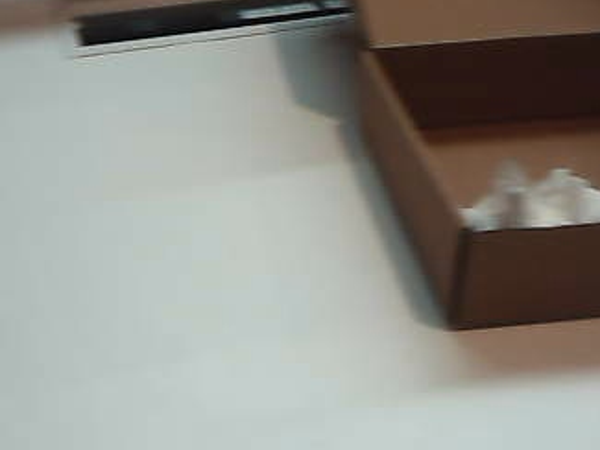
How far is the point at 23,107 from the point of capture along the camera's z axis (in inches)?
22.57

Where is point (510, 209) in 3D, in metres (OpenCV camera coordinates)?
(0.109, -0.008, 0.439)

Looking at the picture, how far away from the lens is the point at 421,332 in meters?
0.413

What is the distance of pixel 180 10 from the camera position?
27.70 inches

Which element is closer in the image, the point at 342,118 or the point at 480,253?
the point at 480,253

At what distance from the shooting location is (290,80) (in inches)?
24.13

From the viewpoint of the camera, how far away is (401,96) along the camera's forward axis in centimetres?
54.4

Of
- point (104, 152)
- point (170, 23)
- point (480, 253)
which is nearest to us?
point (480, 253)

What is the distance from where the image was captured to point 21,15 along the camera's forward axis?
68.7 cm

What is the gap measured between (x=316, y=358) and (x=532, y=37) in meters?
0.267

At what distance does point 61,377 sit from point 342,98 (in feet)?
0.976

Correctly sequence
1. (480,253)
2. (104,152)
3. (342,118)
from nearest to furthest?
(480,253) < (104,152) < (342,118)

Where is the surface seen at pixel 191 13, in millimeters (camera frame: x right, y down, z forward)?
(-91, -177, 697)

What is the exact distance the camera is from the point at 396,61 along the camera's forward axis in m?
0.529

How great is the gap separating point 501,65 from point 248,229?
0.202 m

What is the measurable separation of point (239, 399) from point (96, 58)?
35.3 cm

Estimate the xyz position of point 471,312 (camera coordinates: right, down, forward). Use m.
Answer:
(0.082, 0.042, 0.407)

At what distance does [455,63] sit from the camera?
0.537 metres

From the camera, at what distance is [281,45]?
0.656 m

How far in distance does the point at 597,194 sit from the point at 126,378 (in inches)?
10.34

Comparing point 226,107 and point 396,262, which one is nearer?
point 396,262

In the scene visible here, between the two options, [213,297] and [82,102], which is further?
[82,102]

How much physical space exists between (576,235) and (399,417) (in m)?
0.116
